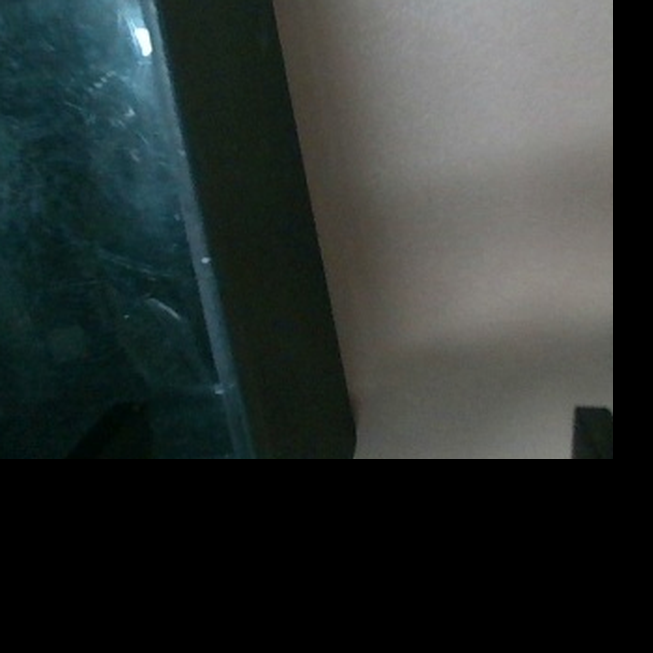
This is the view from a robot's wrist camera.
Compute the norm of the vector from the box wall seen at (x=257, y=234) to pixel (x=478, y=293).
94 millimetres
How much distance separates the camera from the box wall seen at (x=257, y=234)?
177 millimetres
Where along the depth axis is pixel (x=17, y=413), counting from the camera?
298 millimetres
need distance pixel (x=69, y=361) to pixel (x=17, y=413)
32 millimetres
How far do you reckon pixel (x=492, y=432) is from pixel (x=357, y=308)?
62 millimetres
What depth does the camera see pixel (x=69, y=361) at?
287 millimetres
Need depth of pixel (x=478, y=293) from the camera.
238 millimetres
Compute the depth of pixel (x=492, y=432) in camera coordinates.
246 millimetres
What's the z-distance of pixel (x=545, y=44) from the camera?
216 millimetres
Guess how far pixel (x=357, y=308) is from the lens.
252 millimetres
